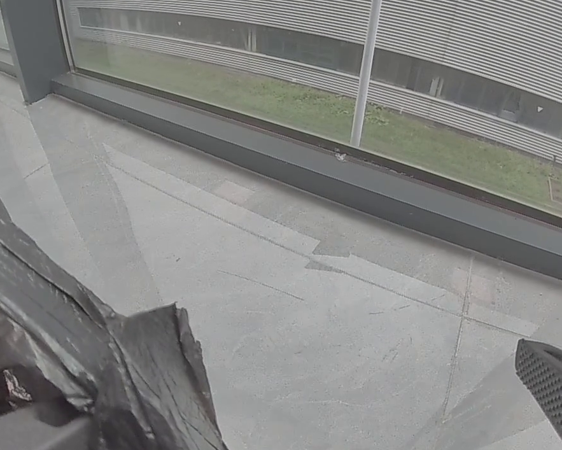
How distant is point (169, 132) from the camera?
25.60 inches

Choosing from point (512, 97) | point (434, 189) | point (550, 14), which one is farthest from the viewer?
point (434, 189)

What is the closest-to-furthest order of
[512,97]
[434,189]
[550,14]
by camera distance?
[550,14], [512,97], [434,189]

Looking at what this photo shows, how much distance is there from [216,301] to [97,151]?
443mm

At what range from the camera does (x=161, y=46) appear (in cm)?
64.6

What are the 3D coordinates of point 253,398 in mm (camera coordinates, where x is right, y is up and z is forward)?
(-33, -176, 327)

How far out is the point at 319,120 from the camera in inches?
21.64

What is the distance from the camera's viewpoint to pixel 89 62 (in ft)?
2.673

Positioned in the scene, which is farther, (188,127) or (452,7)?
(188,127)

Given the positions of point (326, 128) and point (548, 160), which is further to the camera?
point (326, 128)

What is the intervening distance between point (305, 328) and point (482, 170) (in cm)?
35.4

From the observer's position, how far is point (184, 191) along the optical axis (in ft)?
1.803

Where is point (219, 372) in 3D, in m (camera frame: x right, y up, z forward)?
(-0.068, -0.157, 0.347)

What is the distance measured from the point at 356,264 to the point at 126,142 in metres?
0.523

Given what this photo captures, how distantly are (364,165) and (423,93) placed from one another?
151 millimetres

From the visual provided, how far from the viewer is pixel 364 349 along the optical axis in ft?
1.170

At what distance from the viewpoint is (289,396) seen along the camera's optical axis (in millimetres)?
326

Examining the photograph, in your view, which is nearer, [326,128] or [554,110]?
[554,110]

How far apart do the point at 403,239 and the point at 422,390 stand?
8.67 inches

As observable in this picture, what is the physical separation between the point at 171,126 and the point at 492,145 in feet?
1.923

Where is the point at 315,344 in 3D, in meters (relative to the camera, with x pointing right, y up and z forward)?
(0.035, -0.135, 0.366)

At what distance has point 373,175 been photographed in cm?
50.4

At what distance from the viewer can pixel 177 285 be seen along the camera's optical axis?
1.390ft
